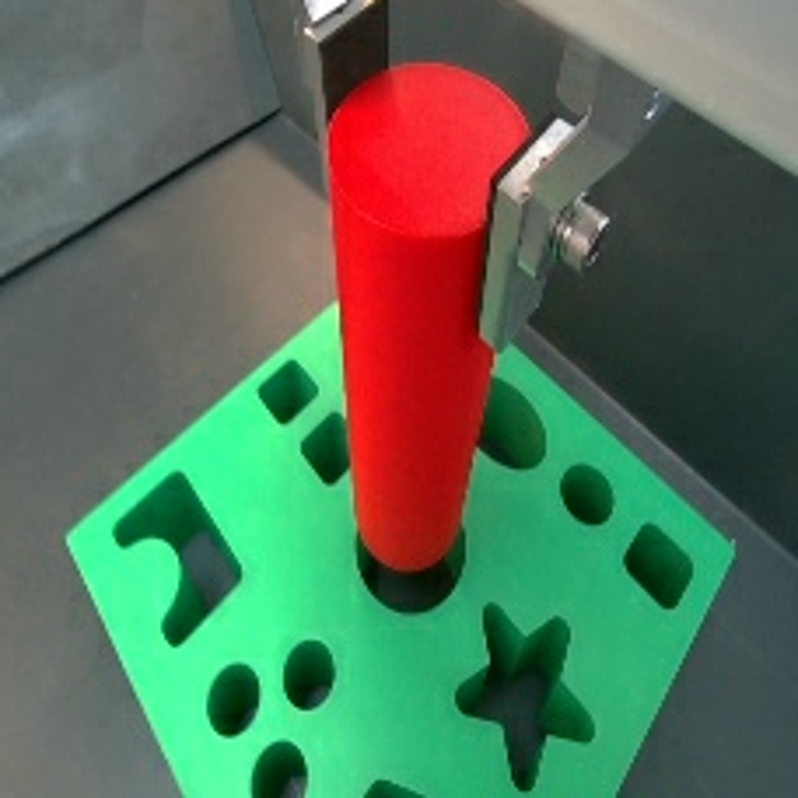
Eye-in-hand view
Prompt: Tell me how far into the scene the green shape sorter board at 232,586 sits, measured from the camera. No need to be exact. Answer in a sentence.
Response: Its depth is about 29cm.

